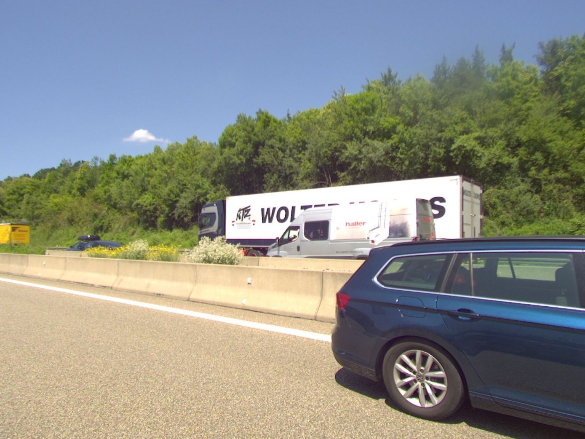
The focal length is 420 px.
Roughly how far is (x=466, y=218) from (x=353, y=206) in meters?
4.11

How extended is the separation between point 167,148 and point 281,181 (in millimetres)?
34649

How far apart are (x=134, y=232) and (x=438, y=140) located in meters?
44.8

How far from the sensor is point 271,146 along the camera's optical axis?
156 ft

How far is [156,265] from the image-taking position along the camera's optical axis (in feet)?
34.3

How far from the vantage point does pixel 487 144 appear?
32.8m

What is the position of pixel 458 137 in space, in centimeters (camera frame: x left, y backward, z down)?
(-1254, -3278, -599)

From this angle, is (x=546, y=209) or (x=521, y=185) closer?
(x=521, y=185)

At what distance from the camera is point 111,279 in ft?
38.4

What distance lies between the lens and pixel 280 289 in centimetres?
788

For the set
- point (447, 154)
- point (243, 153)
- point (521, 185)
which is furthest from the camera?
point (243, 153)

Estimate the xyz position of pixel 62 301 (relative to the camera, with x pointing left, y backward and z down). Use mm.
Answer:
(5479, -9656, 1887)

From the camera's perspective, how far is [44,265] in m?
14.8

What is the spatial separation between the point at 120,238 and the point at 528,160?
52799 mm

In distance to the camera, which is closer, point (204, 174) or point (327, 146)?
point (327, 146)

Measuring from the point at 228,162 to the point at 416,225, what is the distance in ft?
125

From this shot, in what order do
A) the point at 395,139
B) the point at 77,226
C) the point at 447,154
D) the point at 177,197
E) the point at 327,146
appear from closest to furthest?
1. the point at 447,154
2. the point at 395,139
3. the point at 327,146
4. the point at 177,197
5. the point at 77,226

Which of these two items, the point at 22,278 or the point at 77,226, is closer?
the point at 22,278

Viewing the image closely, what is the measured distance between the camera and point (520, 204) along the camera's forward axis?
57.6ft

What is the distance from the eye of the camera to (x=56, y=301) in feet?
31.5

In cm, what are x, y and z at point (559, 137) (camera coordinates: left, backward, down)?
(-2010, -3309, -602)

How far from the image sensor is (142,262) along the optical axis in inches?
495

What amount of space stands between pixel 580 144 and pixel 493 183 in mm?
17586
